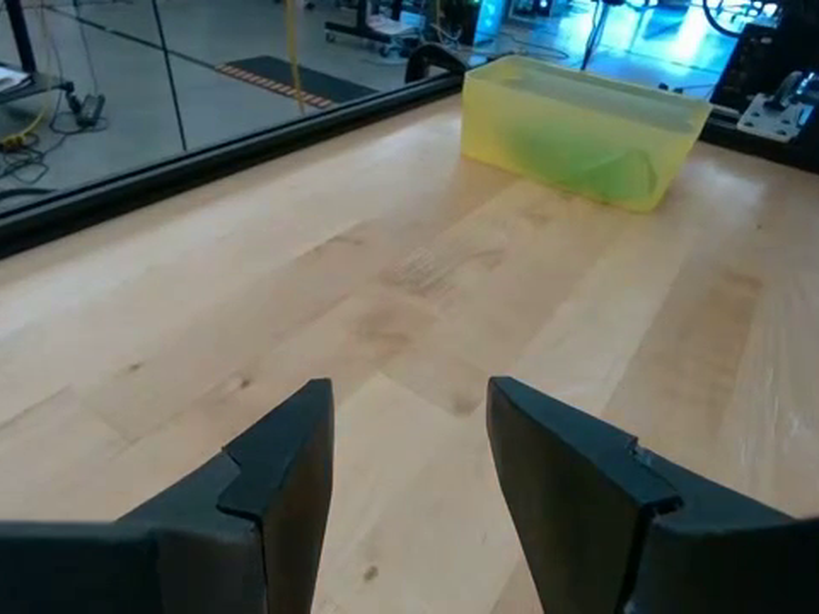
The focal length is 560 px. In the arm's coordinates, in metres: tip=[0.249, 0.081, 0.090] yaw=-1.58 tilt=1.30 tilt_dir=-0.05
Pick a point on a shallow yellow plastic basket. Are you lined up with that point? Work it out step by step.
Shallow yellow plastic basket: at (584, 130)
Going straight down, the gripper lands: below the image
Gap right in the image ≈ 0.171 m
Gap up in the image ≈ 0.347 m
Image right, in the arm's axes = (cos(yaw), sin(yaw)) = (cos(-1.58), sin(-1.58)) = (-0.009, -1.000)
Image up, in the arm's axes = (-sin(yaw), cos(yaw)) = (1.000, -0.009)
Move = gap right × image right + gap up × image up = 0.171 × (-0.009, -1.000) + 0.347 × (1.000, -0.009) = (0.345, -0.174) m
Goal = tip + move = (0.249, 0.081) + (0.345, -0.174) = (0.594, -0.093) m
Distance to move = √(0.345² + (-0.174)²) = 0.386 m
Lined up (within 0.02 m)? 0.386 ≥ 0.02, so no
